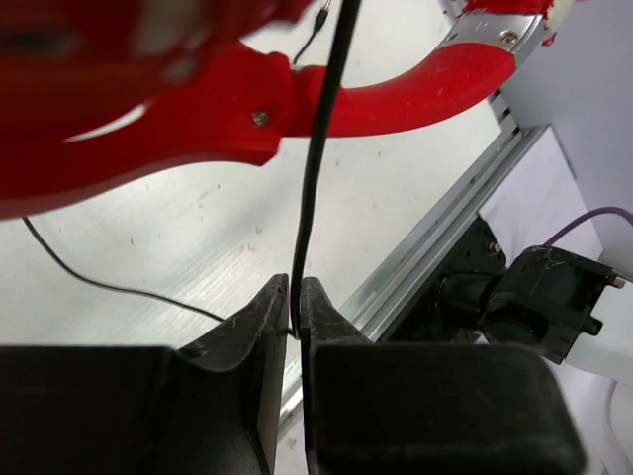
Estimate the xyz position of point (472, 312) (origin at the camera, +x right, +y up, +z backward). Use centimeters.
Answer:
(15.8, -6.9, -37.4)

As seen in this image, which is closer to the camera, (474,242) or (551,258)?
(551,258)

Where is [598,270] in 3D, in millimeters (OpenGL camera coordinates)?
(227, -23, -301)

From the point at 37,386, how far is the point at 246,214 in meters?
0.29

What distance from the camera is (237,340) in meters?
0.08

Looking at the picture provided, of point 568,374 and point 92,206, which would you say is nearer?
point 92,206

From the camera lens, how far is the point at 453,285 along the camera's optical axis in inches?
15.82

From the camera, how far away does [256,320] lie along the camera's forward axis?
0.10 metres

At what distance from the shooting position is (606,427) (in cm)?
60.2

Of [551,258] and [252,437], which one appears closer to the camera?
[252,437]

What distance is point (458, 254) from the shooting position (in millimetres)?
435

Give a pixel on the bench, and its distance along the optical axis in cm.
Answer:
[148, 233], 28.3 cm

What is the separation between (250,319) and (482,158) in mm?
455

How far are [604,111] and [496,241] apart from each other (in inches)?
8.08

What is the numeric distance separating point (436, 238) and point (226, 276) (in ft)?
0.82

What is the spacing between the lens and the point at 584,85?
1.497 ft

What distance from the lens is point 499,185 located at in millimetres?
475

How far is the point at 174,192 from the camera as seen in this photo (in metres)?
0.29

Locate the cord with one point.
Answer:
[318, 139]
